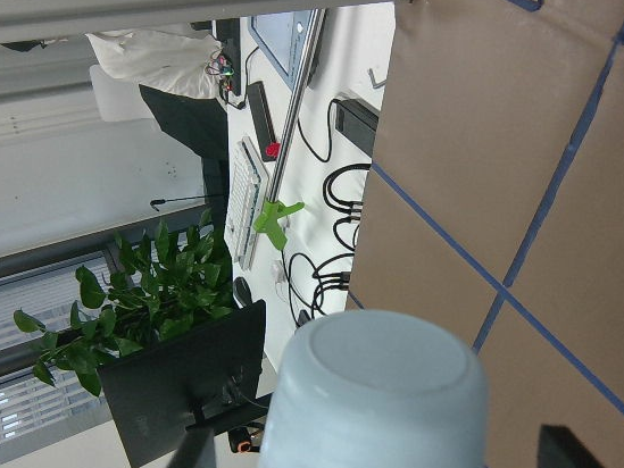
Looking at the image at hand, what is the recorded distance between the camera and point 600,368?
43.7 cm

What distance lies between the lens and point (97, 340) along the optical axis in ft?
9.342

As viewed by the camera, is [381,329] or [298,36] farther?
[298,36]

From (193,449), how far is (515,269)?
0.426 metres

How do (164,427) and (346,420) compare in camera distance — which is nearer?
(346,420)

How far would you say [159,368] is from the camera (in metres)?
0.976

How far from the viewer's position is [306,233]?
3.604 ft

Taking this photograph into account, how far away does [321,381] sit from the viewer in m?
0.133

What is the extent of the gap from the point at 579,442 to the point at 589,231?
326mm

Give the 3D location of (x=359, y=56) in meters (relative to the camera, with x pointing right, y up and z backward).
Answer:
(0.068, 0.251, -0.752)

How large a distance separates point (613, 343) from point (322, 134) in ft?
1.981

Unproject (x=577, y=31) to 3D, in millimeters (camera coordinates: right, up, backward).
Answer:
(191, 146, -376)

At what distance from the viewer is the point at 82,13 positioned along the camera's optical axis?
375 millimetres

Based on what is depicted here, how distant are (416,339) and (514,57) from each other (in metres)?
0.362

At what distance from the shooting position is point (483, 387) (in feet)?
0.443

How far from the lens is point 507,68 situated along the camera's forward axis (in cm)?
44.0

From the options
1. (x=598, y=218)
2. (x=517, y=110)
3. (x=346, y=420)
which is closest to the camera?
(x=346, y=420)

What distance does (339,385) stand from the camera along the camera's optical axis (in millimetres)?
131

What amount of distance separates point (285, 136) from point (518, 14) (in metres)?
0.506

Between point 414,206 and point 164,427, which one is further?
point 164,427

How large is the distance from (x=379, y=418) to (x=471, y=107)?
16.52 inches

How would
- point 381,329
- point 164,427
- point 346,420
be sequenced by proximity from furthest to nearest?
point 164,427, point 381,329, point 346,420

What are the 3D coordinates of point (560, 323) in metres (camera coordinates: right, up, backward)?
(0.223, -0.080, -0.463)
